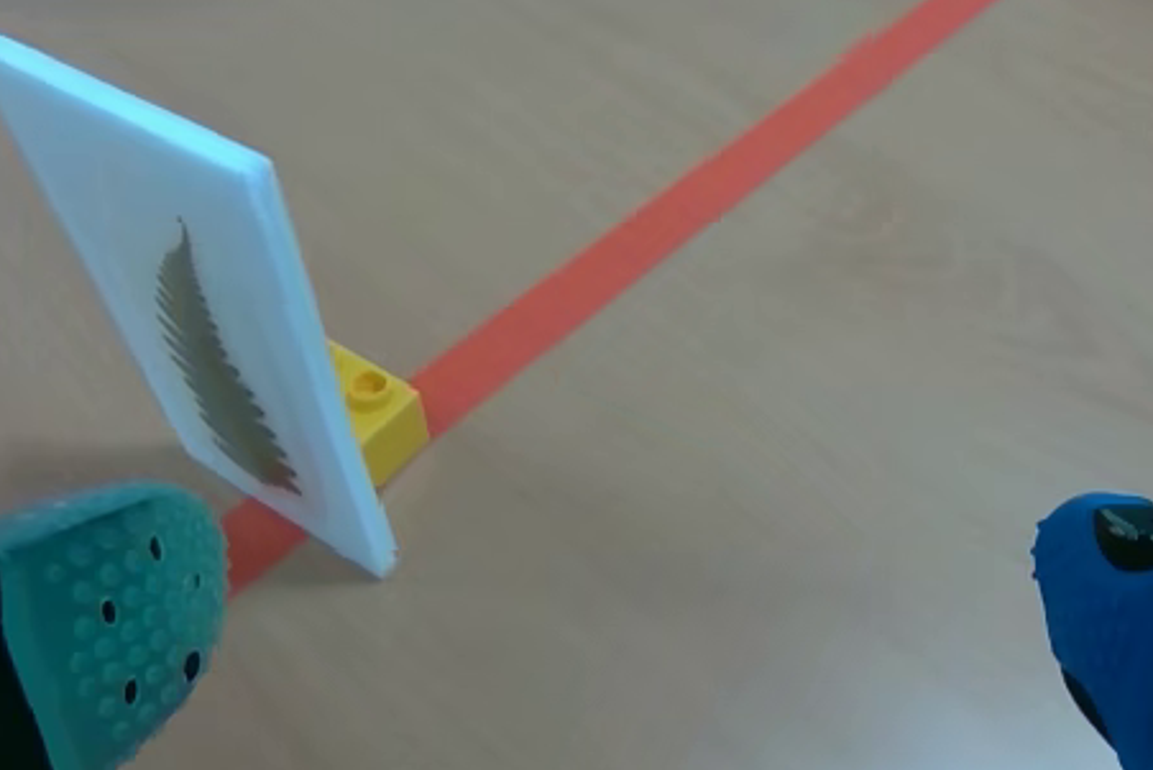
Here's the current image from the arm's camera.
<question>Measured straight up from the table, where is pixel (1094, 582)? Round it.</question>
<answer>Approximately 5 in.</answer>
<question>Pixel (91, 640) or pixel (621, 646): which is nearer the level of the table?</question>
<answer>Pixel (621, 646).</answer>
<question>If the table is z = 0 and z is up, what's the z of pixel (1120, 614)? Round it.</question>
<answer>Approximately 5 in.</answer>
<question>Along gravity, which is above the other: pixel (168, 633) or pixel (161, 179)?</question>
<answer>Pixel (168, 633).</answer>
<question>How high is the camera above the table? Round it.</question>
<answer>Approximately 8 in.</answer>
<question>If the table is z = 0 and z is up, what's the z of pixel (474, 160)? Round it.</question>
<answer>Approximately 0 in.</answer>
